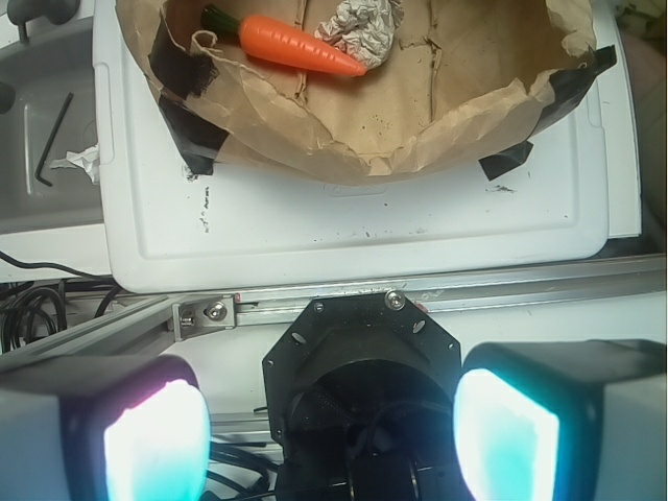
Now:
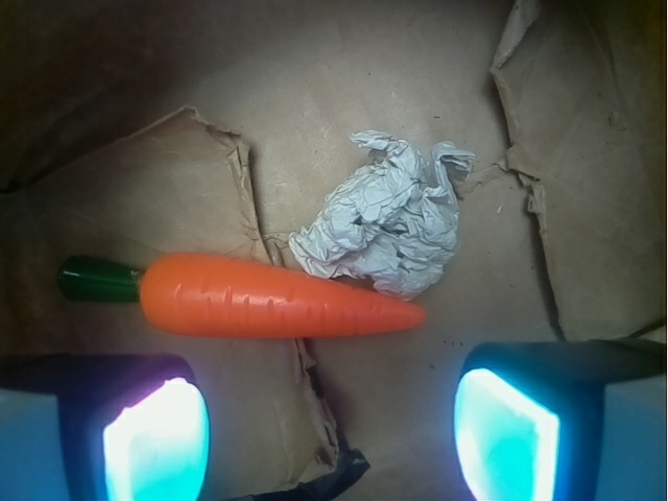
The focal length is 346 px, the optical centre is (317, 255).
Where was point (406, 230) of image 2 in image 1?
[367, 27]
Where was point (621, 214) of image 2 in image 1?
[481, 82]
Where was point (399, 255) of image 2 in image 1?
[362, 39]
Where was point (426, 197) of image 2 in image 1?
[379, 14]
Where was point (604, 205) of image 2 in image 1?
[473, 75]
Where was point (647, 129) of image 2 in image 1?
[506, 44]
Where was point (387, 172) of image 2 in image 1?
[367, 2]
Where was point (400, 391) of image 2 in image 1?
[344, 134]
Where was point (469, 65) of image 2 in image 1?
out of view
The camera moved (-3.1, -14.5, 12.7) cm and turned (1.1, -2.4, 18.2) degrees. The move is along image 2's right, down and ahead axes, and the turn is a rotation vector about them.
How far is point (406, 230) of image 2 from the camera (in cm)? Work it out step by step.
In image 1: (367, 27)
Lens distortion: too large to triangulate
Estimated depth ≈ 9.8 cm
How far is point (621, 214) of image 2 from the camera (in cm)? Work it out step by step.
In image 1: (481, 82)
Lens distortion: too large to triangulate
Estimated depth ≈ 12.5 cm
